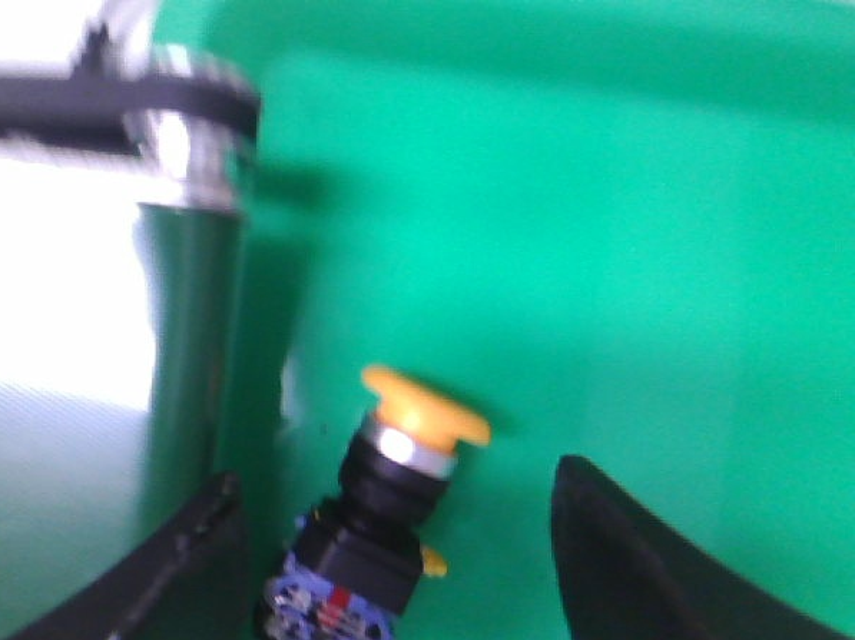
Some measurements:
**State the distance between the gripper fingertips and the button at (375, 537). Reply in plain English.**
Around 6.9 cm, I'd say.

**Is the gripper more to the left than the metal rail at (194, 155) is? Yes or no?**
no

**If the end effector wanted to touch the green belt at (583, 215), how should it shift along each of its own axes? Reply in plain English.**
About 5.6 cm right, 2.6 cm up and 12.1 cm forward.

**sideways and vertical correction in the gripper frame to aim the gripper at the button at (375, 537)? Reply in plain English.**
In the gripper frame, pointing the fingers straight at the button at (375, 537) calls for a shift of 0.8 cm left and 4.4 cm down.

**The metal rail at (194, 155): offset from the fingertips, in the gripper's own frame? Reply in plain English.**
The hand-frame displacement from the fingertips to the metal rail at (194, 155) is 4.4 cm left, 5.3 cm up and 5.1 cm forward.

